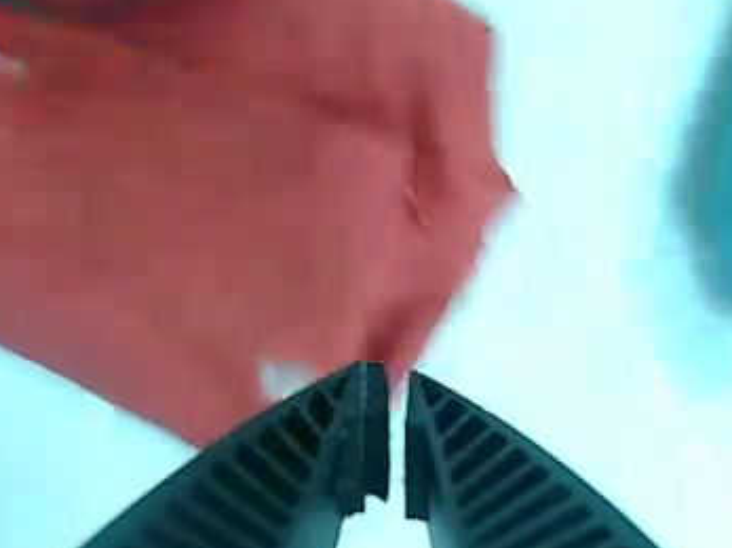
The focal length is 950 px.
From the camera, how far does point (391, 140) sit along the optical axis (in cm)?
21.9

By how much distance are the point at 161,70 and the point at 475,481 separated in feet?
0.482

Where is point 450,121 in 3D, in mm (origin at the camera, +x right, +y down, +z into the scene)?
(19, -35, 217)

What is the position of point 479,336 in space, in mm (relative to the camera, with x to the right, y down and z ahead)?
(29, 16, 237)

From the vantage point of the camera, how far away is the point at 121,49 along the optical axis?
223 millimetres

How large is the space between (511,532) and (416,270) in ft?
0.415

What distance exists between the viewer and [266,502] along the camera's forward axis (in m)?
0.104

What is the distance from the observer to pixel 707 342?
0.238m

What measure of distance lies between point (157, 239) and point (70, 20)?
0.054 m

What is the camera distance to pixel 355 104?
218 millimetres

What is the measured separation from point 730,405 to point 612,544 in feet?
0.529

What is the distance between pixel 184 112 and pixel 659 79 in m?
0.116

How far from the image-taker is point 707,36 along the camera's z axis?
0.231 m

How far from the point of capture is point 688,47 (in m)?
0.232

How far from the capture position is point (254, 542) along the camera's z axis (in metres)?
0.098

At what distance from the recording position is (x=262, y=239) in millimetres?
225

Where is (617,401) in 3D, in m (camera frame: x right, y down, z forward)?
(0.064, 0.033, 0.239)

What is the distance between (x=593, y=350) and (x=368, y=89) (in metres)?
0.087
